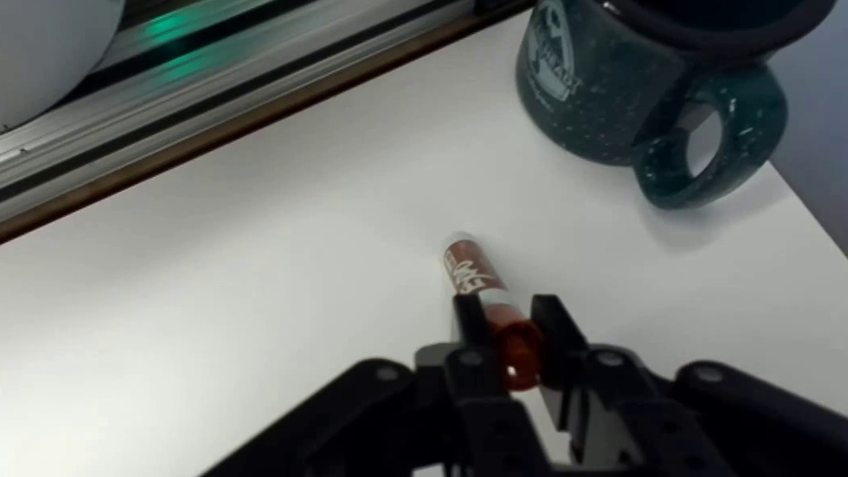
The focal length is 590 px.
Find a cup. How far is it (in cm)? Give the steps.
Location: (615, 96)
Edge pixels: (518, 93), (784, 93)
Span in pixels = 784 − 518 = 266 px
Real span ≈ 11.2 cm
Distance = focal length × real span / span in pixels = 590 × 11.2 / 266 = 24.8 cm
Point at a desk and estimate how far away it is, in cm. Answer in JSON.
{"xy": [328, 209], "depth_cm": 27.1}
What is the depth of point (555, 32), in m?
0.24
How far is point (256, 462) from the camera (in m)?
0.09
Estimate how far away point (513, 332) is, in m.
0.15
